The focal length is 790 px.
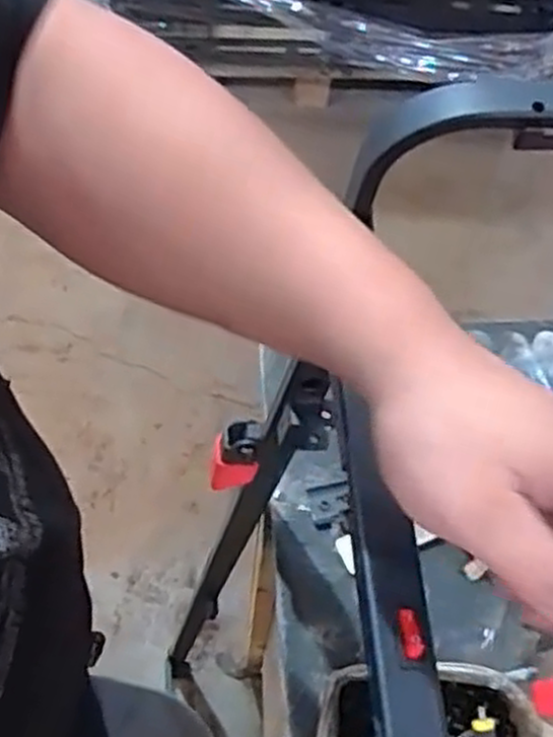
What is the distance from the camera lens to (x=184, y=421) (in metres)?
1.622

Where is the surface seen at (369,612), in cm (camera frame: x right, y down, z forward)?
(4.3, 11.4, 35.4)

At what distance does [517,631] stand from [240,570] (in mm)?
804

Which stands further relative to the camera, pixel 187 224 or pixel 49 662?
pixel 49 662

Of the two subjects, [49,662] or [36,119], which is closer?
[36,119]

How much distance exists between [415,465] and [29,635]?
0.553 meters

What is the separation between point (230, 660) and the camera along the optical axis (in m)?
1.386

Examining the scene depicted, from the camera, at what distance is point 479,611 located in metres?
0.688

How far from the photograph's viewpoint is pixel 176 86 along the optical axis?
36.1 centimetres

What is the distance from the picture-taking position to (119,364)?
1.692 m

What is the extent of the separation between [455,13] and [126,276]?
1.807 m

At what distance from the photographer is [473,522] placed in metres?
0.292

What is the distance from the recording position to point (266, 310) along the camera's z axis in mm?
340

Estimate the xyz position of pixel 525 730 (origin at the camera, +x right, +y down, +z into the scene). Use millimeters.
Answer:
(191, 280, 578)

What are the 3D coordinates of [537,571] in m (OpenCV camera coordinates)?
(0.096, 0.076, 0.286)

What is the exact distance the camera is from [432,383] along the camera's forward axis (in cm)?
30.8

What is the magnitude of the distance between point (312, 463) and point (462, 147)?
1.683 meters

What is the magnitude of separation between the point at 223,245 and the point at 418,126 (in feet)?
0.902

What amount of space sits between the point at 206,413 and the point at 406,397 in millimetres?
1346

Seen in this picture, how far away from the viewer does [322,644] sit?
0.661m
